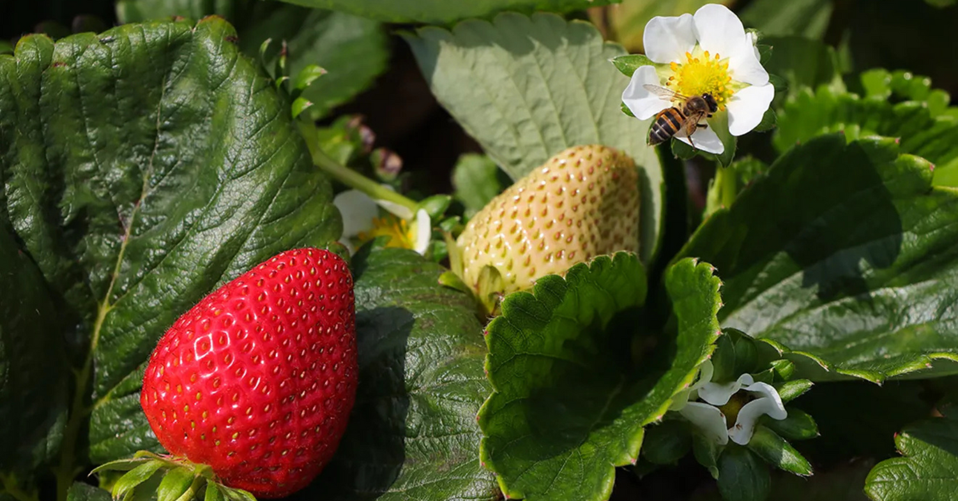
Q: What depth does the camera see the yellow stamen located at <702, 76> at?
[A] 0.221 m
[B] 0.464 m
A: A
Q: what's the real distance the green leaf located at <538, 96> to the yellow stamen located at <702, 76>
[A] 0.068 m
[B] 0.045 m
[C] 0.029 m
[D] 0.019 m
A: B
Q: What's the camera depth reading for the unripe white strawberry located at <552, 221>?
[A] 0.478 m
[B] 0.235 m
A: B
